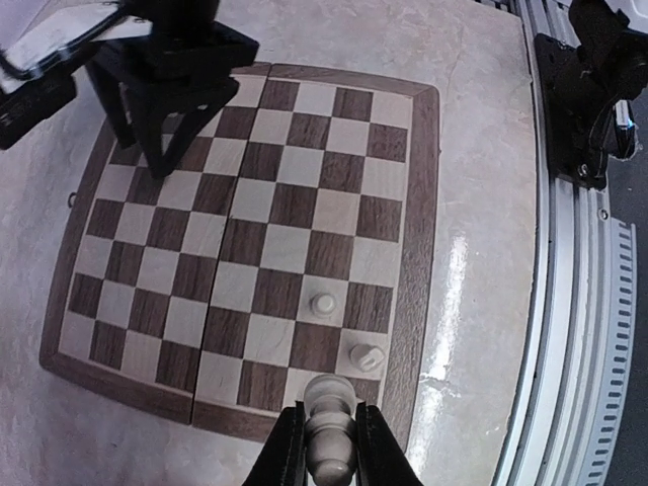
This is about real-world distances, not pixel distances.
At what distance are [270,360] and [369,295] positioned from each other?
0.08m

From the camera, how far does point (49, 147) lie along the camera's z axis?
28.8cm

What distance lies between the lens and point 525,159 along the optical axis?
0.29 metres

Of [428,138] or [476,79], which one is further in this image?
[476,79]

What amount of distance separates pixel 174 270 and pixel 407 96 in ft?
0.73

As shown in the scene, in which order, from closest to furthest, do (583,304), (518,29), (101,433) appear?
(101,433) < (583,304) < (518,29)

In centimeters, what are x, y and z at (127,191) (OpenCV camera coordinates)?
(-15.4, -4.0, 24.7)

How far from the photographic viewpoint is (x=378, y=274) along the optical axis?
23.3 centimetres

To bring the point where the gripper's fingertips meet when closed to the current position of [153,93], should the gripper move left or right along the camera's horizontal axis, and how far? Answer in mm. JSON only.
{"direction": "left", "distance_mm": 82}

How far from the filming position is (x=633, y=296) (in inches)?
9.86

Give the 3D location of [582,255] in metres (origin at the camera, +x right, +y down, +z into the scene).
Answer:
(0.230, 0.011, 0.263)

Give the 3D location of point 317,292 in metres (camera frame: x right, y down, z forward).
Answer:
(-0.005, 0.031, 0.230)

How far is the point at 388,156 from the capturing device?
0.26 meters

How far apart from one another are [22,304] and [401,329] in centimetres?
33.2

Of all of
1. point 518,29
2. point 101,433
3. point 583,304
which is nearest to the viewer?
point 101,433

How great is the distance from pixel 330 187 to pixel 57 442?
12.65 inches

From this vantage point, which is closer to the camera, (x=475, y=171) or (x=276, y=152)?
(x=276, y=152)

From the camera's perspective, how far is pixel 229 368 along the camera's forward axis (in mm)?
216

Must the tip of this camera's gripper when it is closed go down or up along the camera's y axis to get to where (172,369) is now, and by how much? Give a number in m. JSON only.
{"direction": "down", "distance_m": 0.033}

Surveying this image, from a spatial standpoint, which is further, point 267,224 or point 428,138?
point 428,138

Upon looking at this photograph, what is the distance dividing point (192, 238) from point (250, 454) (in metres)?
0.16

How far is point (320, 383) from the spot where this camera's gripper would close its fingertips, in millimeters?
12

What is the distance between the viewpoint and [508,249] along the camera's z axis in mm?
265

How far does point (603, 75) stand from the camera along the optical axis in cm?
21.2

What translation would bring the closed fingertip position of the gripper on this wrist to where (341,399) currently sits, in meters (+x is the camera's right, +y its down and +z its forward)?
(0.003, -0.006, 0.001)

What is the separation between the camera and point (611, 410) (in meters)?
0.22

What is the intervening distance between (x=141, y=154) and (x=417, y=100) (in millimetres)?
228
